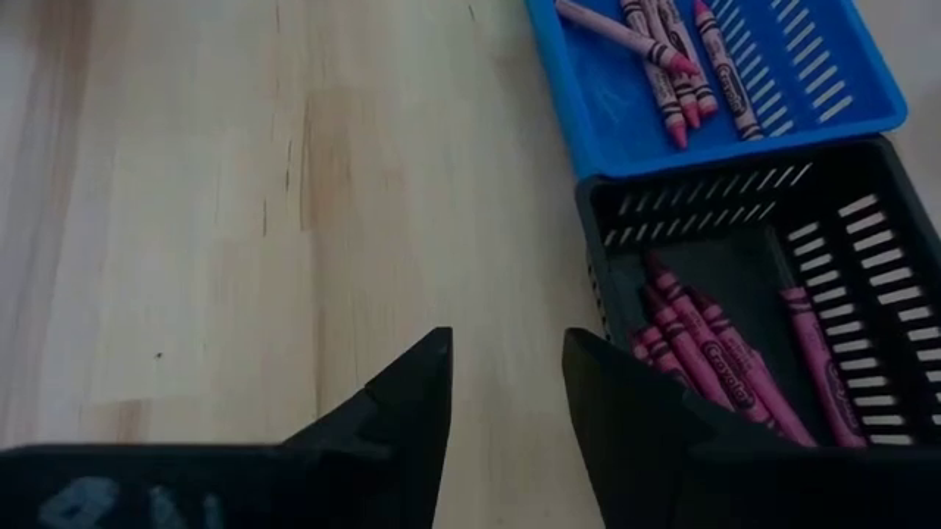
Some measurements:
If we only count the gripper's forward direction, how far is the maroon crayon seen at (703, 376) from the fingertips? 65 millimeters.
How far do the fingertips need to slide left or right to match up with the maroon crayon seen at (703, 376)? Right: 80 millimeters.
I'm aiming for the magenta crayon seen at (593, 21): left or right from here? Right.
Along the gripper's pointing direction, how far is the fingertip plane from the magenta crayon seen at (593, 21)? 161 millimeters.
Report the maroon crayon seen at (703, 376)'s offset above or below the gripper's aim line in the gripper's frame. Down: 48 millimeters.
